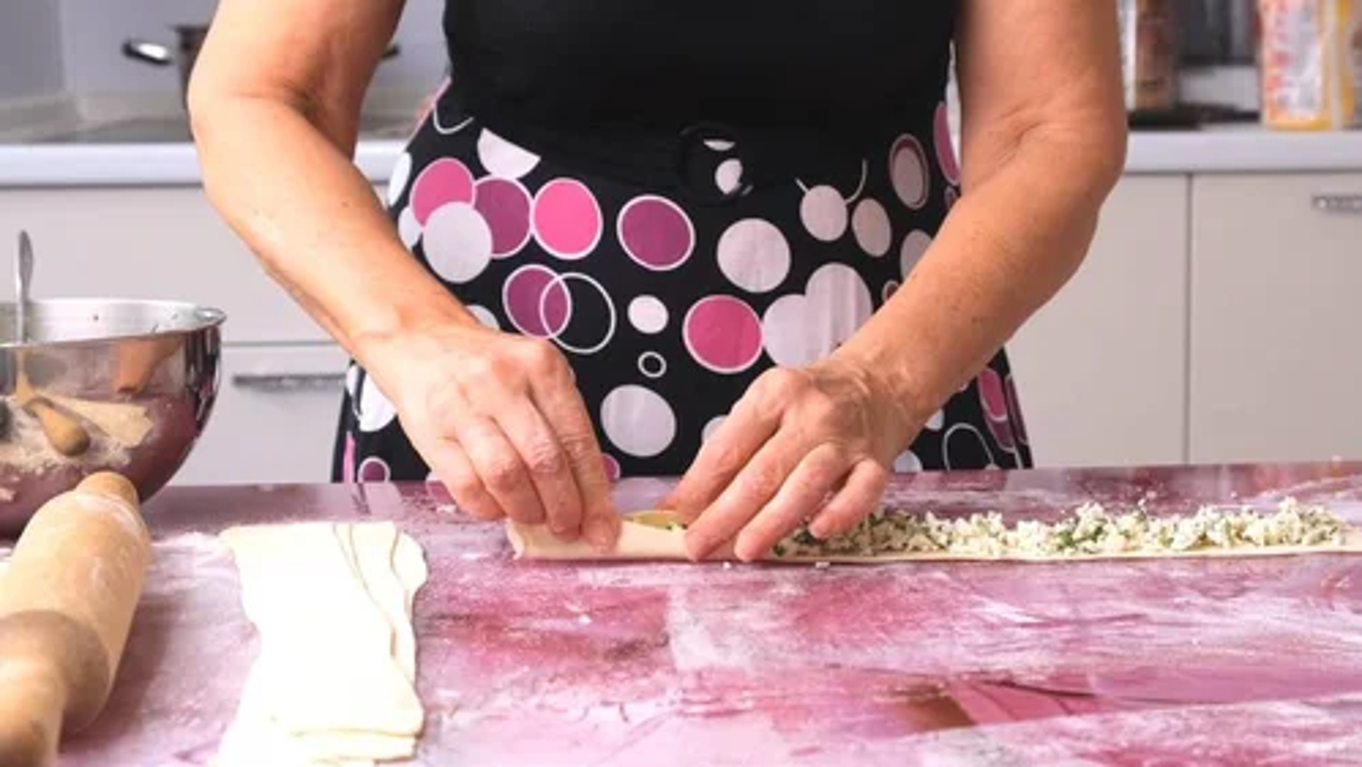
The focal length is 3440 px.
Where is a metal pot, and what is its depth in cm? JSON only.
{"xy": [186, 53], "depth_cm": 350.5}
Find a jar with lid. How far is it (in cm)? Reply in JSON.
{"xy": [1145, 25], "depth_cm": 335.9}
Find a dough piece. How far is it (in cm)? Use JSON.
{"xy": [1000, 541], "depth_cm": 186.3}
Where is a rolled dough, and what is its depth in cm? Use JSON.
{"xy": [670, 544], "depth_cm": 185.1}
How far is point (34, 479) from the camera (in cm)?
189.3
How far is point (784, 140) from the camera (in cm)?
212.9
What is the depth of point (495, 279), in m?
2.138
